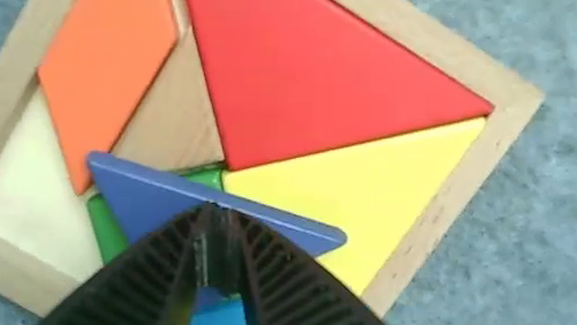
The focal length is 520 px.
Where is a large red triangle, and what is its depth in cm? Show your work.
Position in the image: (305, 80)
Edge pixels: (226, 159), (330, 0)
Apparent size = √((330 - 226)² + (159 - 0)²) = 190 px
Physical size ≈ 4.6 cm
Depth = focal length · physical size / apparent size = 520 · 4.6 / 190 = 12.6 cm
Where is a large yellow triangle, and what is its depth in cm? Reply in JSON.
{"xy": [370, 189], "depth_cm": 13.3}
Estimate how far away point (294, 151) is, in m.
0.13
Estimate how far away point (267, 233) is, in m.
0.11
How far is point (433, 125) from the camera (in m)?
0.13
